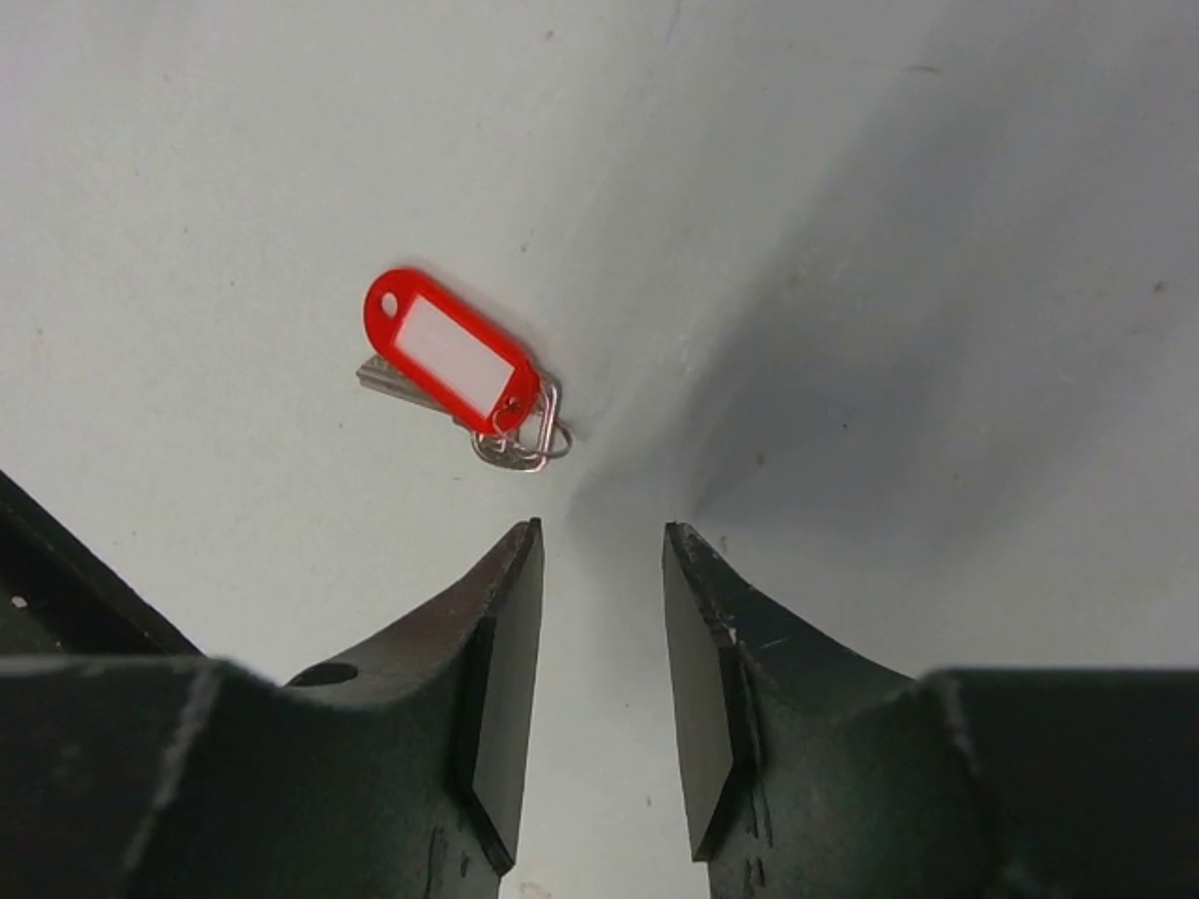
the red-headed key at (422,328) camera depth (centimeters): 16.6
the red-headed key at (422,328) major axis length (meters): 0.048
